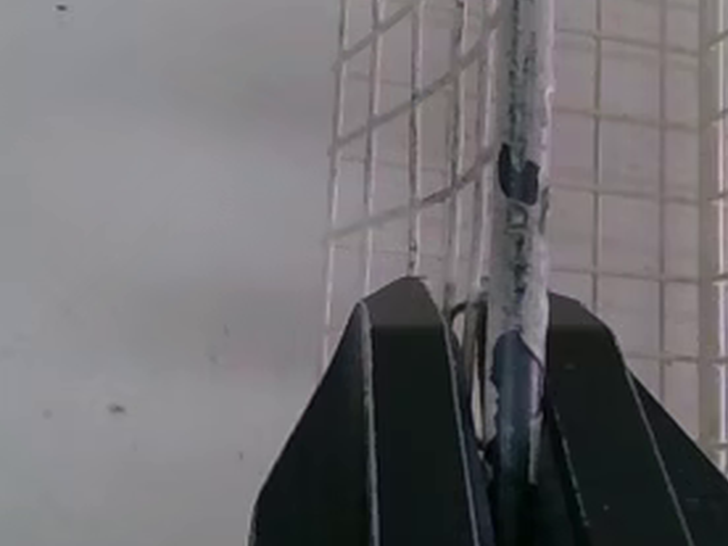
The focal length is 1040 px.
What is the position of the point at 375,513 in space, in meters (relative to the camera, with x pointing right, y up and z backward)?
(0.001, -0.015, -0.064)

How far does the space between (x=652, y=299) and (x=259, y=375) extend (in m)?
0.075

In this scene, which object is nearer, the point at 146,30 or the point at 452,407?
the point at 452,407

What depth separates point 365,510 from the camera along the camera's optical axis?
0.213 ft

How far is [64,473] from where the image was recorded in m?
0.164

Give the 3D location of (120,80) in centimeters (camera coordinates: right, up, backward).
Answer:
(-4.2, 3.3, -17.7)

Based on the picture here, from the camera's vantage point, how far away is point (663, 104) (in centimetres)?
20.2

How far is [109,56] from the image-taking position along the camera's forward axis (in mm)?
177

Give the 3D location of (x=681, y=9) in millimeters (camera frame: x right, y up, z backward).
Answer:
(64, 53, -207)

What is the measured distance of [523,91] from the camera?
0.073m

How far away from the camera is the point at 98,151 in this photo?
174mm

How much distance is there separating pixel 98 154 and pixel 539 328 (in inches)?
4.67

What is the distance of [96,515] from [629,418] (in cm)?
11.5

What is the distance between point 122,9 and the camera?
7.05 inches

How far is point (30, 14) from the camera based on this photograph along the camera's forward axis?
0.574 feet

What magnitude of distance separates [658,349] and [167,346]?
0.294 feet

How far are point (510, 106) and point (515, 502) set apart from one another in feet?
0.091

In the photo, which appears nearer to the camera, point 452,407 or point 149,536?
point 452,407

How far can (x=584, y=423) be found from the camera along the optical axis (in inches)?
2.76
